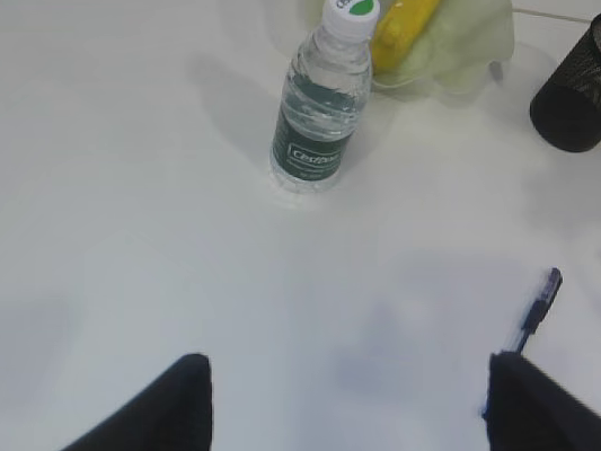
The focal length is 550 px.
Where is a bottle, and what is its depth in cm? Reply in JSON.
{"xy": [326, 89], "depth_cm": 35.9}
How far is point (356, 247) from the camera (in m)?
0.450
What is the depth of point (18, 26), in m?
0.465
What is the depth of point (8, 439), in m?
0.341
